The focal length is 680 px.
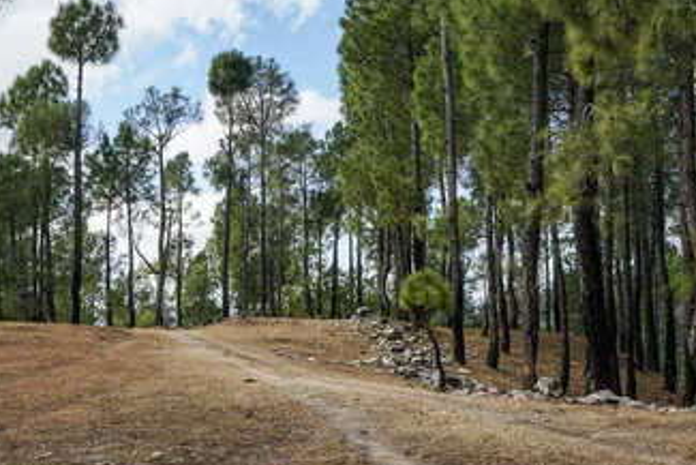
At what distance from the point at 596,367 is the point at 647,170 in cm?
1367

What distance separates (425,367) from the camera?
16.5 meters

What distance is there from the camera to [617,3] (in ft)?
32.3

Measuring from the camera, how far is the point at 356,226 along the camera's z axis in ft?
105

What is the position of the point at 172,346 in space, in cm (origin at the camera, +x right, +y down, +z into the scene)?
(-457, 294, 1713)

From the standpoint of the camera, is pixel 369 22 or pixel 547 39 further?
pixel 369 22

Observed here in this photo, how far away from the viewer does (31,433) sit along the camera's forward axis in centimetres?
731

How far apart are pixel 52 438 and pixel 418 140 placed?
18273 millimetres

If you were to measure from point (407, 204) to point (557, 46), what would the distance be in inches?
401

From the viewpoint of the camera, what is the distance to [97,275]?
1791 inches

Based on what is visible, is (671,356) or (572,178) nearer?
(572,178)

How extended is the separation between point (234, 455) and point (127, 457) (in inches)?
41.4

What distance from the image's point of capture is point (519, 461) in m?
5.92

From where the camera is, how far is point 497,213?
21.6m

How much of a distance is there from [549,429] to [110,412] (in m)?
5.25

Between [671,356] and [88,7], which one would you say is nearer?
[671,356]

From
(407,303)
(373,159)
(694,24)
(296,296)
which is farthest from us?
(296,296)

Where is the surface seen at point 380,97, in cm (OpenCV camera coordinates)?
(101, -453, 2327)

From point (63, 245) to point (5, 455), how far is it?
37141 millimetres

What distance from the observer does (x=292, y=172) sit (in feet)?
128

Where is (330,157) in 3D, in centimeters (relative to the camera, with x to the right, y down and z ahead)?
(-106, -413, 3795)

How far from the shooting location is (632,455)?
6.13 m

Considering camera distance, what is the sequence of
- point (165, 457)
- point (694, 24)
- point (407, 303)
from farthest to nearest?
point (407, 303)
point (694, 24)
point (165, 457)
